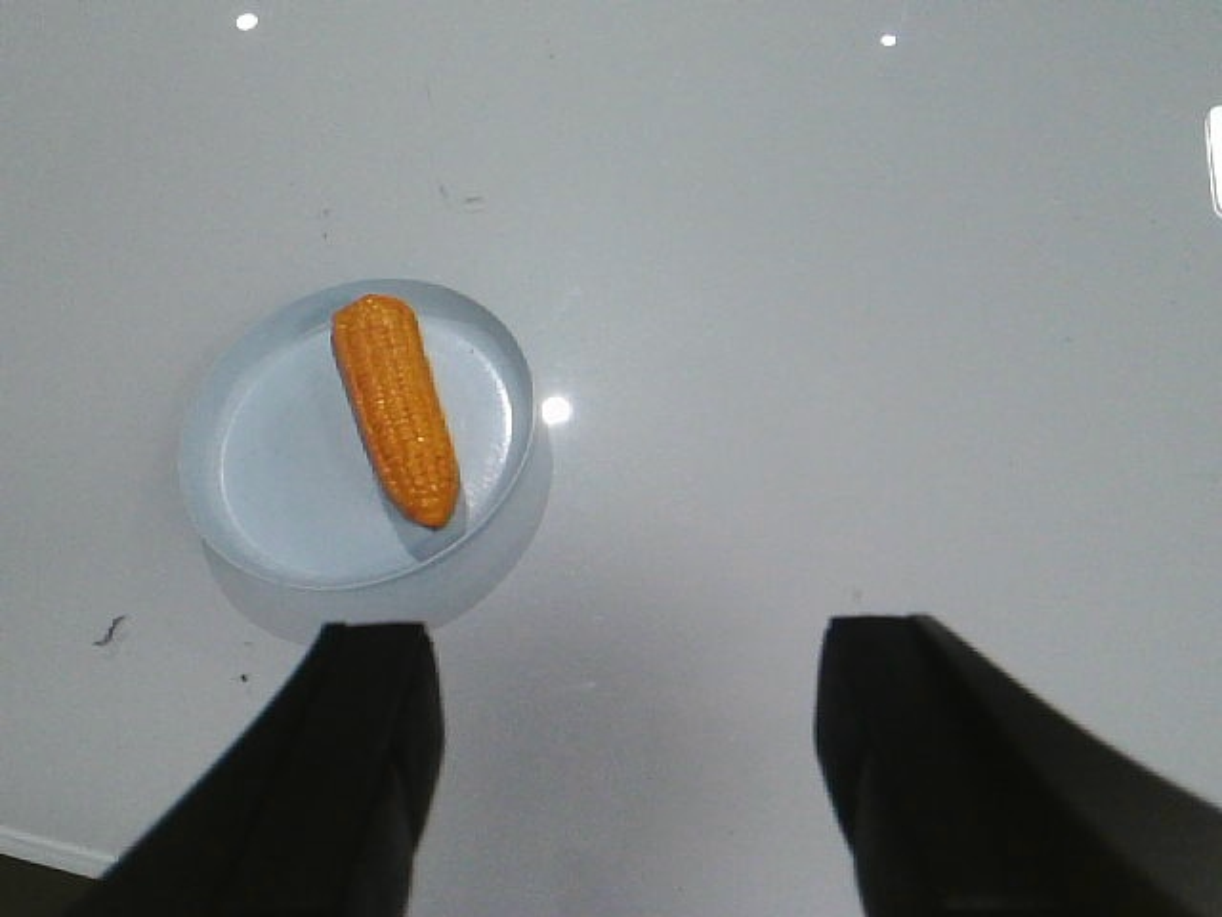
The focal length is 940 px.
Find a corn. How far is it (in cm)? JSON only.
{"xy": [375, 333], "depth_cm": 47.7}
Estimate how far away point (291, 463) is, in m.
0.49
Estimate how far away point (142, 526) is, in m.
0.49
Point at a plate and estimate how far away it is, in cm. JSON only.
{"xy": [287, 501], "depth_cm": 48.3}
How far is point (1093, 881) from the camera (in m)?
0.07
